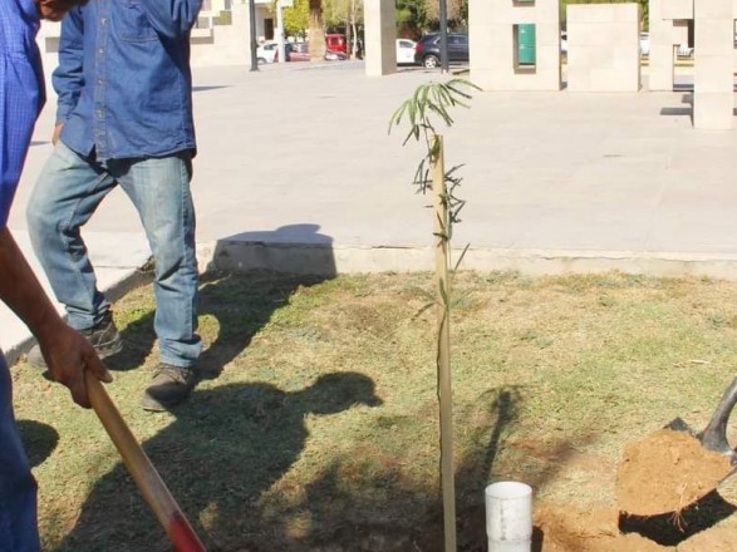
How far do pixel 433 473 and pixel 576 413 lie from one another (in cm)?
69

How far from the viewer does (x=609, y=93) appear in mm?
18527

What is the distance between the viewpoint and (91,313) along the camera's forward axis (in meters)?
4.81

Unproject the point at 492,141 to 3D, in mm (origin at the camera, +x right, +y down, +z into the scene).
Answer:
(1255, -1362, 11691)

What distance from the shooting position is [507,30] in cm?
1917

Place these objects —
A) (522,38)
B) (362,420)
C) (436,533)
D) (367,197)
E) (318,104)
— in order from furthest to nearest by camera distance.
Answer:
1. (522,38)
2. (318,104)
3. (367,197)
4. (362,420)
5. (436,533)

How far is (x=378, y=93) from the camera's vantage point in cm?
1986

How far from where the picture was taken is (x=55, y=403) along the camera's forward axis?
451cm

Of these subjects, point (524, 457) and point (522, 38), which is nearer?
point (524, 457)

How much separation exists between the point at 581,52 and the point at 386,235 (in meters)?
13.2

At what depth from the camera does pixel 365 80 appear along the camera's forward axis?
79.4 ft

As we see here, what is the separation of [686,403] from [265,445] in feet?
5.03

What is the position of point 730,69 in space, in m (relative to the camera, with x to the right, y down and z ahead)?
(3.99, -2.28, 12.74)

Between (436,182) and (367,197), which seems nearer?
(436,182)

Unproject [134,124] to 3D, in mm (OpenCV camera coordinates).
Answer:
(-871, -564, 4321)

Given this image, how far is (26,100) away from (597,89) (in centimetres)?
1758

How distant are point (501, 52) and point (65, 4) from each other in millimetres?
17447

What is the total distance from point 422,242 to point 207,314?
1.45m

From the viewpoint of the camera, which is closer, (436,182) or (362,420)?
(436,182)

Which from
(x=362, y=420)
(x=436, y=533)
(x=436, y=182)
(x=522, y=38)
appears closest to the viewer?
(x=436, y=182)

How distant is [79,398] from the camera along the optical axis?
8.08 ft

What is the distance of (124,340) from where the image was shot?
5.27m

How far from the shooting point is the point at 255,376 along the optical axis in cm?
470
